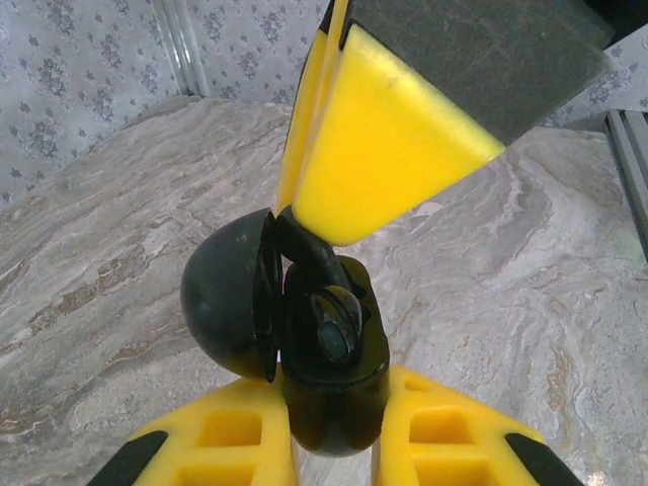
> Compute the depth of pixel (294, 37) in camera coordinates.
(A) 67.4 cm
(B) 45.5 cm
A
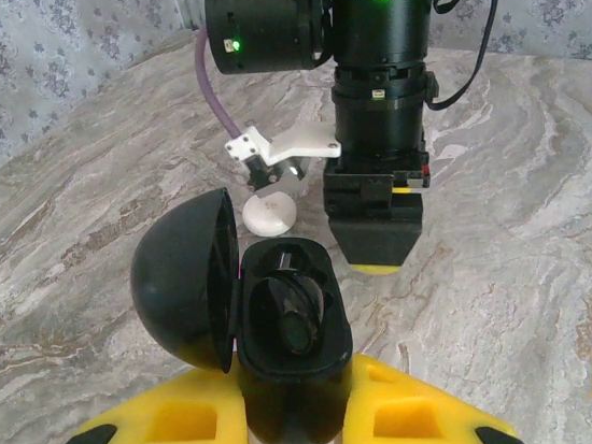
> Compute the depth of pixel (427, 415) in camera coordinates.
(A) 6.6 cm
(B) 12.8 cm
A
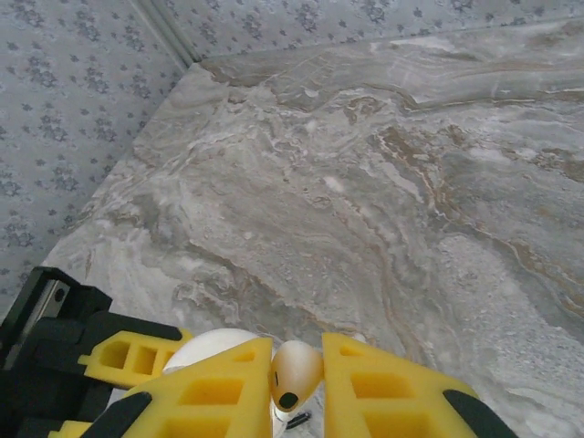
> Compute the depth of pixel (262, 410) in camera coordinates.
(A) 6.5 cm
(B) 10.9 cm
A
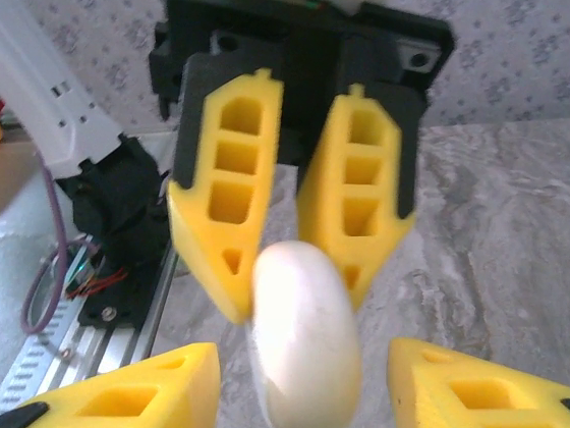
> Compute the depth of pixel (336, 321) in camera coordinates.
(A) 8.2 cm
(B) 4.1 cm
A
